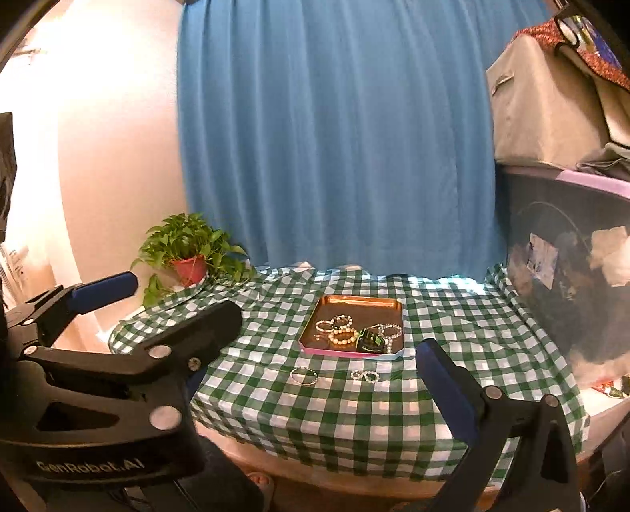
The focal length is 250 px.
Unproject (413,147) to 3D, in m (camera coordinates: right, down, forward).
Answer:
(0.309, -0.347, 0.679)

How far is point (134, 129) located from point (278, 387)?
1047mm

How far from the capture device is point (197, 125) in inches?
34.35

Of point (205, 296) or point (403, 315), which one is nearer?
point (403, 315)

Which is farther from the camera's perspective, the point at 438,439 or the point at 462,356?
the point at 462,356

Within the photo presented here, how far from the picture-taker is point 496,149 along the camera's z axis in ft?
1.776

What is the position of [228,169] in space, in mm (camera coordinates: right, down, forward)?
(-359, -362, 938)

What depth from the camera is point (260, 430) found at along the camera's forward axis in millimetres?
385

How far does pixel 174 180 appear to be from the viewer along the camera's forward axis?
0.960 metres

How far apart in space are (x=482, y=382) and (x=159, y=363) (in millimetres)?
555

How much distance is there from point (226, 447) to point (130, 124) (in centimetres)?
128.3

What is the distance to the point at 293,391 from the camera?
1.439ft

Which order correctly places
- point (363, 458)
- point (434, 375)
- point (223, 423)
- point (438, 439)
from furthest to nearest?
point (223, 423)
point (363, 458)
point (438, 439)
point (434, 375)

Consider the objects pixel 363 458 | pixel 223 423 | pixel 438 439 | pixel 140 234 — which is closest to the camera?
pixel 438 439

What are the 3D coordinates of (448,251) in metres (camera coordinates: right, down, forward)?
(0.451, -0.020, 0.746)

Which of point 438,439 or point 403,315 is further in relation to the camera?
point 403,315

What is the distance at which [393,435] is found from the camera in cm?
31.2

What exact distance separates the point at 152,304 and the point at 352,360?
72.4 centimetres

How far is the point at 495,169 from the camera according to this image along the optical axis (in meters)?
0.588

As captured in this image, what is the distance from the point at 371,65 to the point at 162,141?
2.936ft

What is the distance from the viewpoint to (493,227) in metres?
0.648

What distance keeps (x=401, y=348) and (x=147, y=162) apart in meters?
1.114

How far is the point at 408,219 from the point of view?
2.513ft
